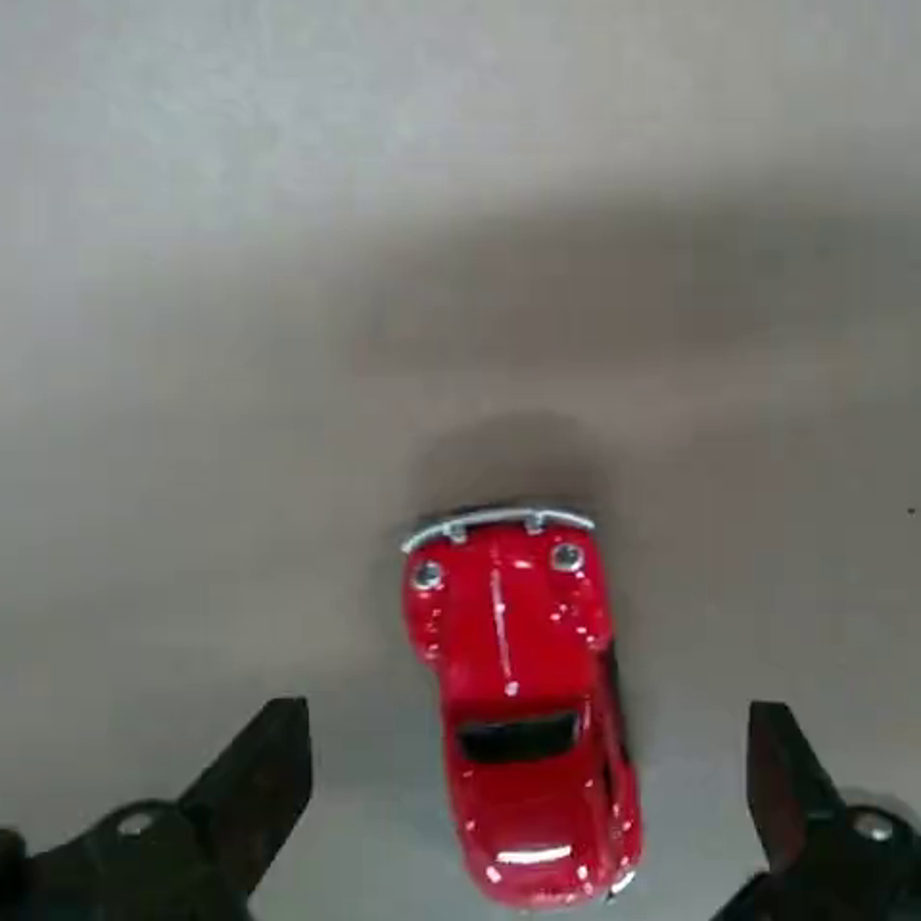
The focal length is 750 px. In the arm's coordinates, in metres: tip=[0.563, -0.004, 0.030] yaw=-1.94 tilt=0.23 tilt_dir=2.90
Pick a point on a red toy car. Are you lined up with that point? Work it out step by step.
Red toy car: pixel (519, 705)
Spot straight below the gripper: (534, 708)
Gap right in the picture: about -0.002 m
Gap up in the picture: about 0.000 m
Picture right, in the arm's axes = (cos(yaw), sin(yaw)) = (cos(-1.94), sin(-1.94)) = (-0.361, -0.933)
Picture up, in the arm's axes = (-sin(yaw), cos(yaw)) = (0.933, -0.361)
Move = gap right * picture right + gap up * picture up = -0.002 * (-0.361, -0.933) + 0.000 * (0.933, -0.361) = (0.001, 0.002) m
Target = tip + move = (0.563, -0.004) + (0.001, 0.002) = (0.564, -0.002) m
Distance to move = sqrt(0.001^2 + 0.002^2) = 0.002 m
Lined up (within 0.02 m)? 0.002 < 0.02, so yes
